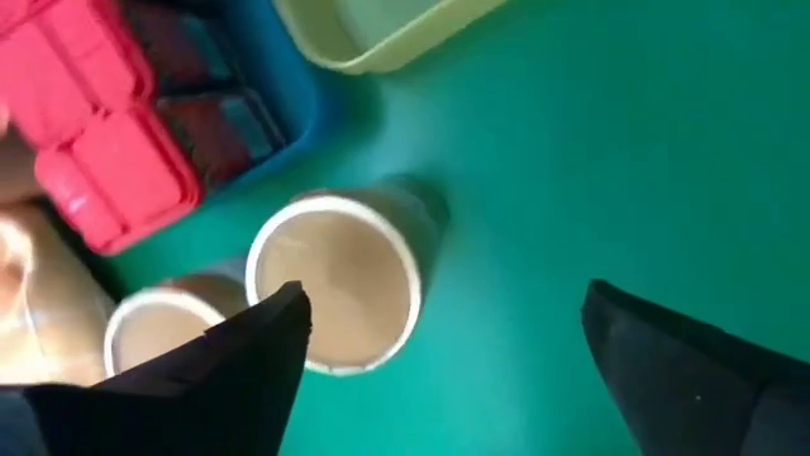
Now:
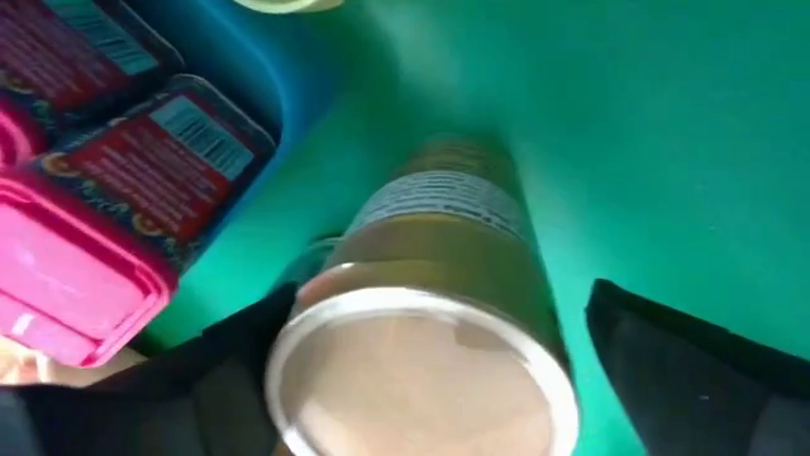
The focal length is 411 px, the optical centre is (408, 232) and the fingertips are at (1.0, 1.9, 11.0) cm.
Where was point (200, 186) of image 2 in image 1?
[233, 152]
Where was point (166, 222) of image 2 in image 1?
[209, 163]
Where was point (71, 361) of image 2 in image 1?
[96, 241]
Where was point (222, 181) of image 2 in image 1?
[247, 155]
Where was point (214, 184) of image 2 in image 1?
[242, 154]
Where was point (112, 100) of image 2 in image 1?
[199, 84]
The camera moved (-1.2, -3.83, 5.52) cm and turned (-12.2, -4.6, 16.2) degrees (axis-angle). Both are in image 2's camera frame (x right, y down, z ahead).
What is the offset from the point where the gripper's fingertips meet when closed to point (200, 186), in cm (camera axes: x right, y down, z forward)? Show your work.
In image 1: (233, 152)
Lens distortion: small
Without the rotation = (233, 152) rotated by (12.2, 4.6, -16.2) degrees = (235, 112)
Shift in y = 112 − 186 = -74 px
Pixels from centre = 112 − 232 = -120 px
Depth = (focal length × move down − pixels from centre × move ahead) ÷ shift = (411 × (-3.83) − (-120) × 5.52) ÷ (-74) = (-1574.13 − (-662.4)) ÷ (-74) = -911.73 ÷ (-74) = 12.3 cm
Right of the camera = (x − centre x) × depth ÷ focal length = (200 − 408) × 12.3 ÷ 411 = -6.2 cm
Down from the camera = (y − centre y) × depth ÷ focal length = (186 − 232) × 12.3 ÷ 411 = -1.4 cm
Offset = (right, down, depth) − fingertips = (-6.2, -1.4, 12.3) − (1.0, 1.9, 11.0) = (-7.2, -3.3, 1.3) cm
Between the fingers? no
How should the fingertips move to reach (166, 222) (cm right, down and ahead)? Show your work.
In image 1: (209, 163)
Lens distortion: small
Without the rotation = (209, 163) rotated by (12.2, 4.6, -16.2) degrees = (217, 130)
Shift in y = 130 − 222 = -92 px
Pixels from centre = 130 − 232 = -102 px
Depth = (focal length × move down − pixels from centre × move ahead) ÷ shift = (411 × (-3.83) − (-102) × 5.52) ÷ (-92) = (-1574.13 − (-563.04)) ÷ (-92) = -1011.09 ÷ (-92) = 11.0 cm
Right of the camera = (x − centre x) × depth ÷ focal length = (166 − 408) × 11.0 ÷ 411 = -6.5 cm
Down from the camera = (y − centre y) × depth ÷ focal length = (222 − 232) × 11.0 ÷ 411 = -0.3 cm
Offset = (right, down, depth) − fingertips = (-6.5, -0.3, 11.0) − (1.0, 1.9, 11.0) = (-7.5, -2.2, 0.0) cm
Between the fingers? no
